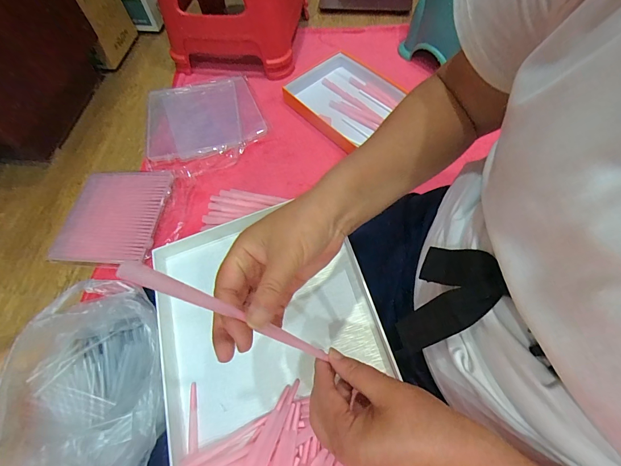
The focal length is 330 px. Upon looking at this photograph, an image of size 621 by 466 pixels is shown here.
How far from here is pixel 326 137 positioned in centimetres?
74.7

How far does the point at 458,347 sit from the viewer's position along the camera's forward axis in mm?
272

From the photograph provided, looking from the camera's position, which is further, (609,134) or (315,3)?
(315,3)

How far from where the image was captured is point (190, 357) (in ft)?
1.326

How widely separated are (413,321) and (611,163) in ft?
0.618

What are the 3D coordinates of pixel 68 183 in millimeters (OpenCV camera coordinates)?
(-529, -108, 725)

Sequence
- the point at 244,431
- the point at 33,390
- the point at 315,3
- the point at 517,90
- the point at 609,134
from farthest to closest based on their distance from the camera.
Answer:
the point at 315,3
the point at 33,390
the point at 244,431
the point at 517,90
the point at 609,134

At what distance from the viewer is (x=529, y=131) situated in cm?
19.3

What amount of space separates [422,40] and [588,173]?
762mm

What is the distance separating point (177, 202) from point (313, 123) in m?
0.345

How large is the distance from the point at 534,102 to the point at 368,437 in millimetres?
242

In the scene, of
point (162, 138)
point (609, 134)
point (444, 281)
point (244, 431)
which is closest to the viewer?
point (609, 134)

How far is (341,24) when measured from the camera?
958 millimetres

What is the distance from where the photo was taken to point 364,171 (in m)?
0.290

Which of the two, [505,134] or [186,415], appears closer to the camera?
[505,134]

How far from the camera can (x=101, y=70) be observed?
86.3 centimetres

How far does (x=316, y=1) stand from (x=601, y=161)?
119.1cm

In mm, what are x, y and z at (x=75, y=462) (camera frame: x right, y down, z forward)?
(-252, 247, 356)

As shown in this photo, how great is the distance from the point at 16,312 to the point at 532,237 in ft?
2.569

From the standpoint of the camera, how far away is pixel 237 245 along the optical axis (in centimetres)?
26.8

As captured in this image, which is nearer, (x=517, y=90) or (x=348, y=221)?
(x=517, y=90)

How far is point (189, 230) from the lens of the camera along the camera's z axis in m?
0.623

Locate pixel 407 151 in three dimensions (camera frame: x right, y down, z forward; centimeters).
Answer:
(9.1, -7.7, 31.2)
